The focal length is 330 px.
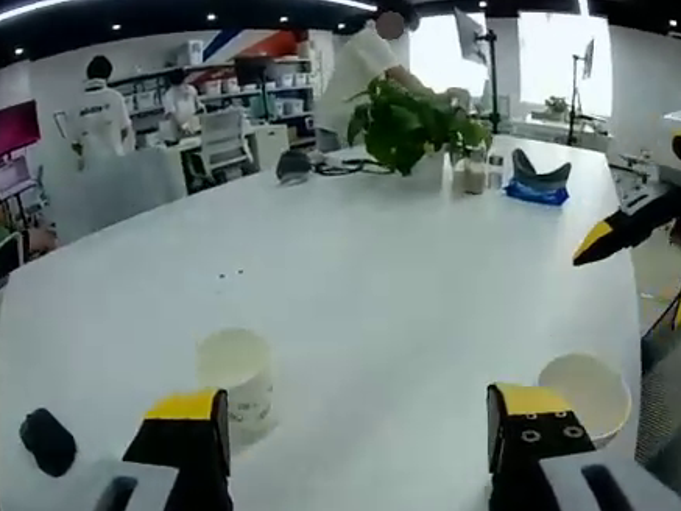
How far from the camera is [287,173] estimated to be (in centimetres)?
98.9

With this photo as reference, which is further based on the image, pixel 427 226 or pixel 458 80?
pixel 458 80

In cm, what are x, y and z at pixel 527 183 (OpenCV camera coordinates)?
(48.0, -18.2, 73.7)

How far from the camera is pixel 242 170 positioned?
3.02 m

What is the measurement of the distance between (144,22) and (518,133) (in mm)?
5208

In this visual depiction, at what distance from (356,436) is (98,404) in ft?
0.99

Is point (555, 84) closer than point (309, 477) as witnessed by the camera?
No

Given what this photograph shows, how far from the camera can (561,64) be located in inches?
146.56

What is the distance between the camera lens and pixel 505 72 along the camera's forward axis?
4465 millimetres

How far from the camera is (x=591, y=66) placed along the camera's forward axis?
71.18 inches

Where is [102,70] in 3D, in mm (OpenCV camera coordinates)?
(-1526, -1122, 1424)

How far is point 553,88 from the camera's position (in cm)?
397.5

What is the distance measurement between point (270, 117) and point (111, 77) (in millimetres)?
2534

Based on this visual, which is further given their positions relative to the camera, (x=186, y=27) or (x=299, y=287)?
(x=186, y=27)

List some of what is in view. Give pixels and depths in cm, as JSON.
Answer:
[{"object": "white table", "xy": [379, 268], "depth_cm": 52.4}]

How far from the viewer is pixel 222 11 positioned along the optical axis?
396.8cm

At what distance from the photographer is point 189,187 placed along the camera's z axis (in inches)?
109.78

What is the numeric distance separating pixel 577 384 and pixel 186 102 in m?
4.33
